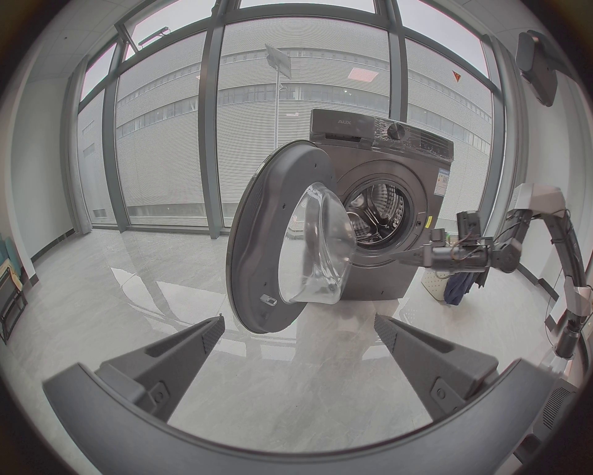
<question>Looking at this photo, is point (382, 303) or the door near (271, 242) farther from where the picture was taken?</question>
<answer>Point (382, 303).</answer>
<question>Checking: how far is point (248, 207) from my camera right now in inches?</question>
<answer>Roughly 7.9 inches.</answer>
<question>Which is closest to the camera between point (354, 154) and point (174, 144)?</question>
<answer>Point (354, 154).</answer>
